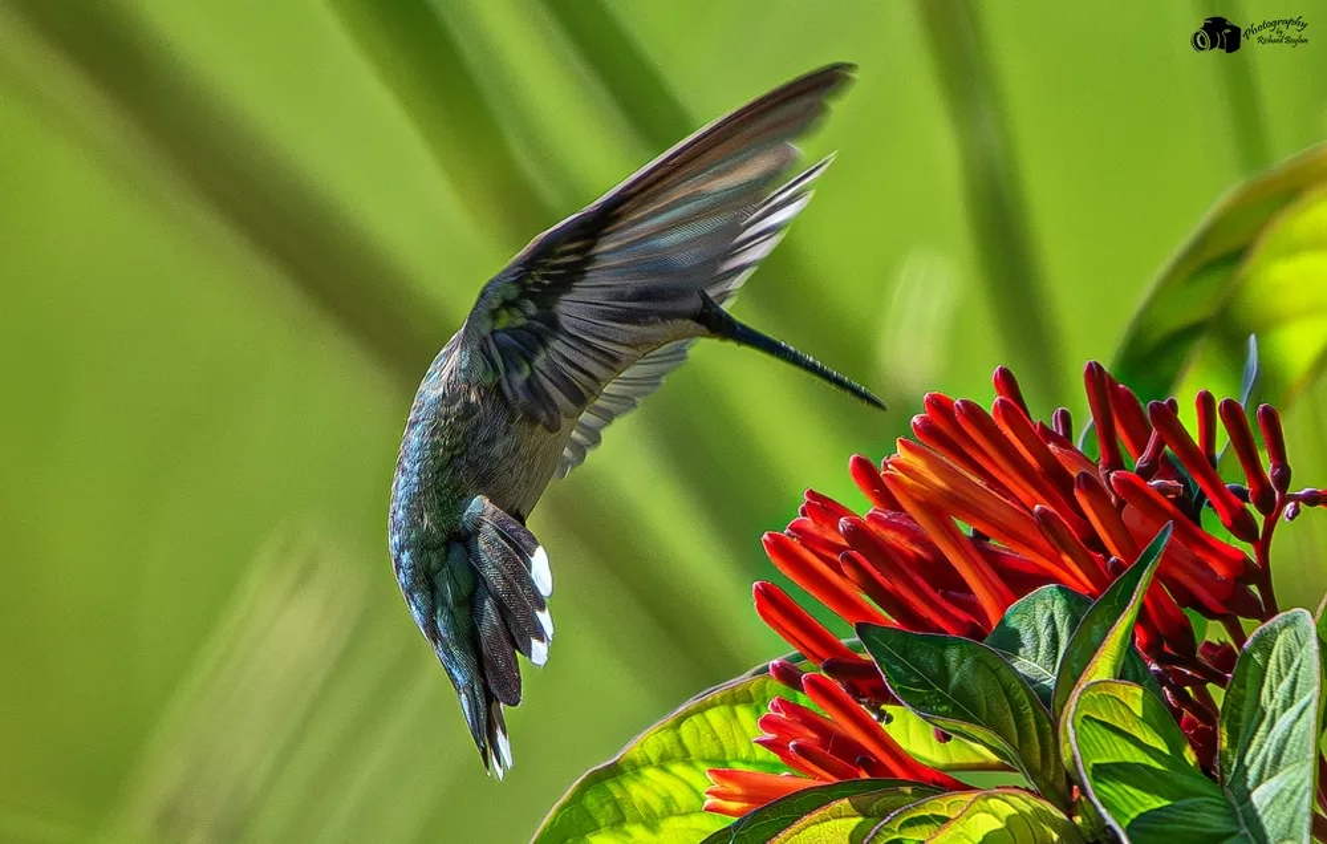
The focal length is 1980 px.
Estimate the camera's range to the hummingbird. Tell me briefly.
The hummingbird has a depth from the camera of 17.2 centimeters.
